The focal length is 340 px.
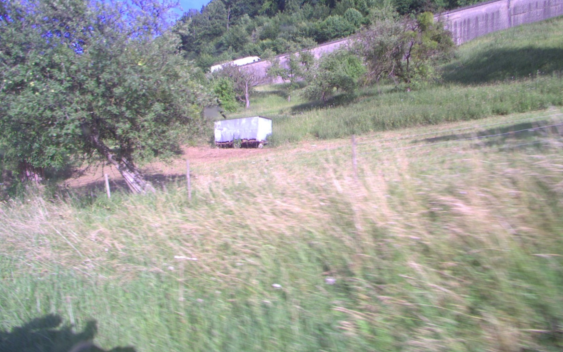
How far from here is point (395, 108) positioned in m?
26.3

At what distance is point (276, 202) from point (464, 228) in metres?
2.77

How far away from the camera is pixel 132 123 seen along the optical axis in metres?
9.02

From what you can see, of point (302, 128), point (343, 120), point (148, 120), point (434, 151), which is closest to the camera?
point (148, 120)

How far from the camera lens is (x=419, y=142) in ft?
51.8

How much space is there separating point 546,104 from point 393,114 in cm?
908

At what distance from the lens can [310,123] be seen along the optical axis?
31.4 m

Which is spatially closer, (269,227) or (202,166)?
(269,227)

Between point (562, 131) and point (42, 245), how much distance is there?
14482 mm

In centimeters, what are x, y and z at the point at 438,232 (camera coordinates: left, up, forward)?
(-161, -56, 338)

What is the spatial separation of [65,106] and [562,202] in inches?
333

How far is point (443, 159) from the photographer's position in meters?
10.4

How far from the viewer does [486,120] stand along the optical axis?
20.0 metres

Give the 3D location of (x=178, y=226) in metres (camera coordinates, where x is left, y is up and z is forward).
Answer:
(1.66, -0.78, 5.48)

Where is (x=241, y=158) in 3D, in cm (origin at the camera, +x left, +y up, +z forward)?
(288, 120, 2423)

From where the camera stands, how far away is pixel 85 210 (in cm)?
845

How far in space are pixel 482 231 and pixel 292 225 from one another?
2.06 m

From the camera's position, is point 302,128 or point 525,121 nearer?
point 525,121

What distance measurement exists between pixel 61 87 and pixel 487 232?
731 cm

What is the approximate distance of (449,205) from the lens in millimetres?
3975

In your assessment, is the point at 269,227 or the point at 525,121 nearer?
the point at 269,227

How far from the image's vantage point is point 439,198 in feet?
15.1

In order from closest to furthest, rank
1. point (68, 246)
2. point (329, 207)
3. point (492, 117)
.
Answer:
point (329, 207) → point (68, 246) → point (492, 117)
